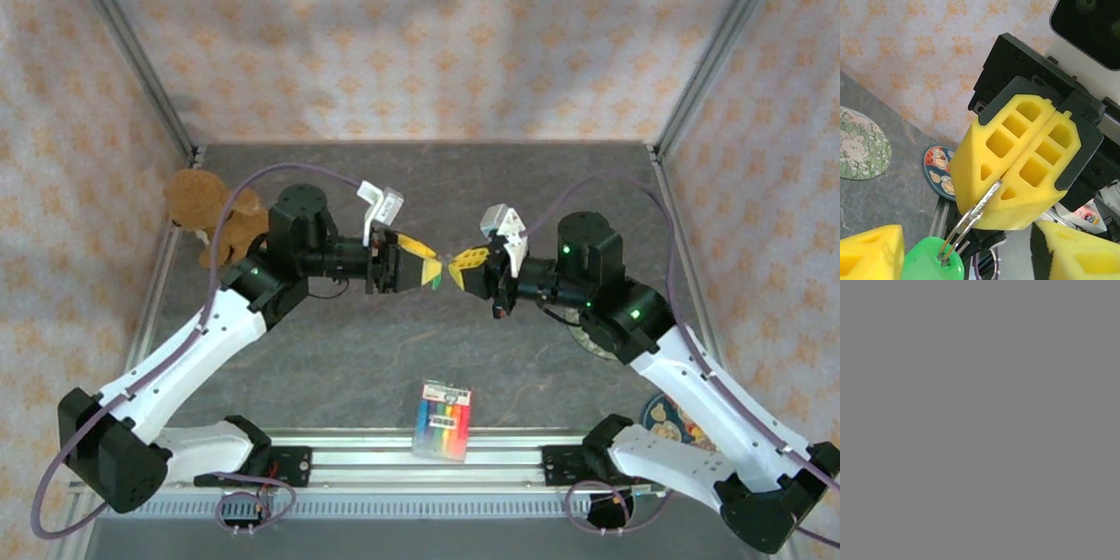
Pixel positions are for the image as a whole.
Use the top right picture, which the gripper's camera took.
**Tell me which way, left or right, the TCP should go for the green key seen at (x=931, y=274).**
Hmm, left.

